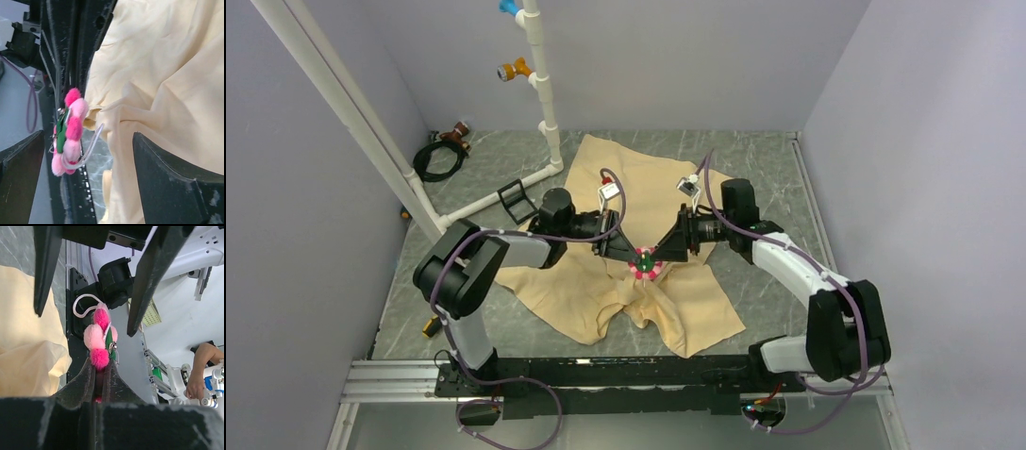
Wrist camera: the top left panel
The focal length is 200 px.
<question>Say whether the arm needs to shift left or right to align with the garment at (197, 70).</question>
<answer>Right for the garment at (197, 70).</answer>
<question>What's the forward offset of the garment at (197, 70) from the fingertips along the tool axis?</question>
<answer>5.1 in along the approach axis.</answer>
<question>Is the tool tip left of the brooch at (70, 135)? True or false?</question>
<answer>False</answer>
